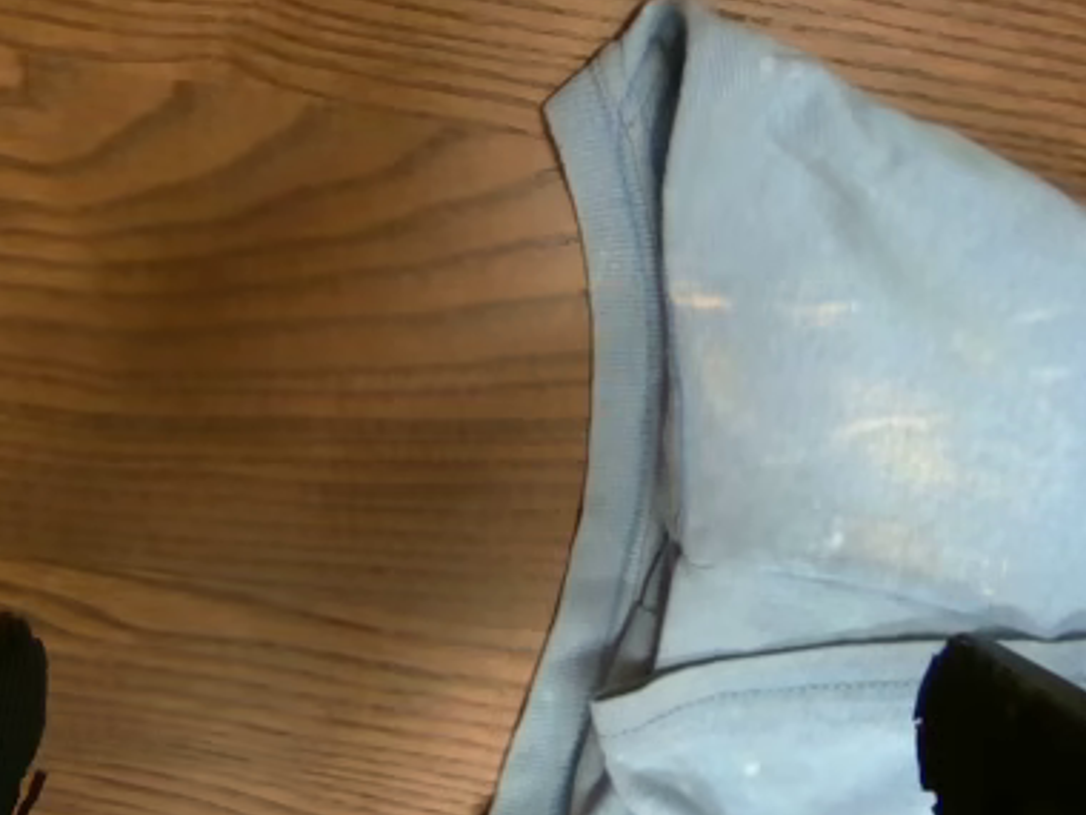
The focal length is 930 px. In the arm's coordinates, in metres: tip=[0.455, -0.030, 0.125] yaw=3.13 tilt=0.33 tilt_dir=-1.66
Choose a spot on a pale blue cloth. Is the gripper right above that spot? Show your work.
Pale blue cloth: pixel (978, 410)
Going straight down, the gripper lands at: (474, 410)
Offset right in the picture: about 0.117 m
Offset up in the picture: about 0.002 m
Picture right, in the arm's axes = (cos(yaw), sin(yaw)) = (cos(3.13), sin(3.13)) = (-1.000, 0.012)
Picture up, in the arm's axes = (-sin(yaw), cos(yaw)) = (-0.012, -1.000)
Move = offset right * picture right + offset up * picture up = 0.117 * (-1.000, 0.012) + 0.002 * (-0.012, -1.000) = (-0.117, -0.001) m
Target = tip + move = (0.455, -0.030) + (-0.117, -0.001) = (0.338, -0.031) m
Length of the move = sqrt((-0.117)^2 + (-0.001)^2) = 0.117 m
Lined up (within 0.02 m)? 0.117 >= 0.02, so no
